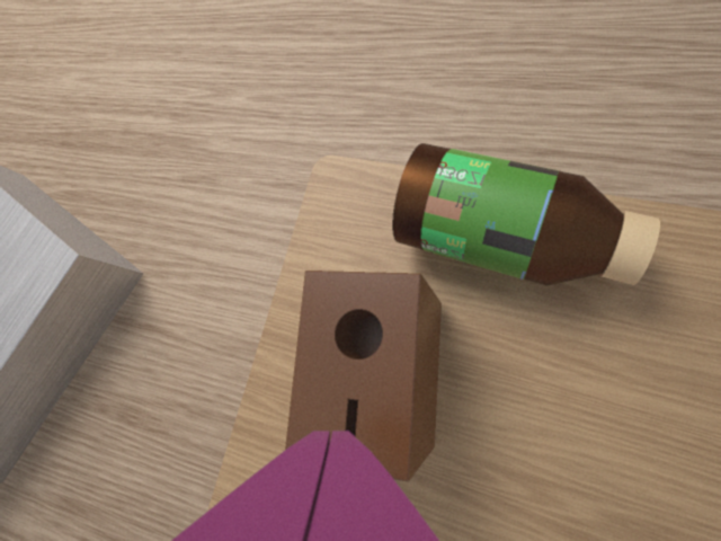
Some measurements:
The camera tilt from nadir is 20 degrees.
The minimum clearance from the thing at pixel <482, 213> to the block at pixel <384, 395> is 0.8 inches.
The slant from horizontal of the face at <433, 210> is 29 degrees.
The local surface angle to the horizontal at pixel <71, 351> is 90 degrees.
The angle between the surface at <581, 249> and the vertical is 46 degrees.
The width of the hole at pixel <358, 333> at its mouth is 0.8 inches.
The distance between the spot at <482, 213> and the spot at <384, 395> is 3.4 inches.
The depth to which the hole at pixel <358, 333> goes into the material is 0.9 inches.
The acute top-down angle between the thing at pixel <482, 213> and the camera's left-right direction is 21 degrees.
